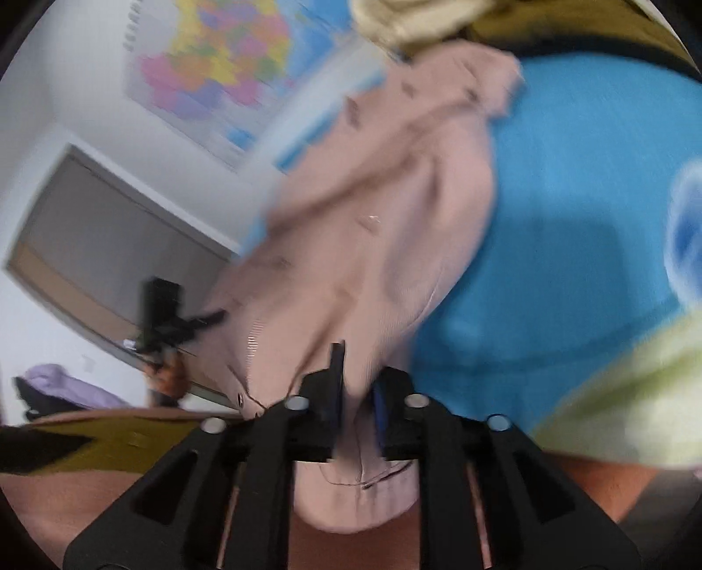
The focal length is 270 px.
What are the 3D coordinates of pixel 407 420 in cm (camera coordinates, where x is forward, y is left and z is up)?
(7.7, -1.8, -4.2)

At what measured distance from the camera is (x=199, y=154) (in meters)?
0.784

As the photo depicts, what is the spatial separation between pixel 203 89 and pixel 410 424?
835 mm

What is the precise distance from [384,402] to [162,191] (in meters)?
1.563

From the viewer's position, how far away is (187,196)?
111.4cm

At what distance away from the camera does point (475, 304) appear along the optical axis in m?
0.133

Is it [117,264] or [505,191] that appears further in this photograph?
[117,264]

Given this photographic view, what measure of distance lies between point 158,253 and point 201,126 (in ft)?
2.800

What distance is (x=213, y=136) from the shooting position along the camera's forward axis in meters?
0.686

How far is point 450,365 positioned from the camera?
0.421ft

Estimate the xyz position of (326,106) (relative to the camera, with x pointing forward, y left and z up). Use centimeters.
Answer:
(50.8, 5.0, 41.0)

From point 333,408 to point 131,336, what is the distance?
5.212ft

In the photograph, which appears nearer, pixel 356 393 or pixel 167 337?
pixel 356 393

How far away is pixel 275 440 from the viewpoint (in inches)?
2.50

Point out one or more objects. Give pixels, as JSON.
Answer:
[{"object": "blue bedspread", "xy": [592, 197]}, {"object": "wall map", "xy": [210, 74]}]

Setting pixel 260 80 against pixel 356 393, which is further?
pixel 260 80

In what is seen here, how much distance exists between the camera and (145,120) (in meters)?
0.628

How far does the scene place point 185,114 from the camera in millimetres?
602
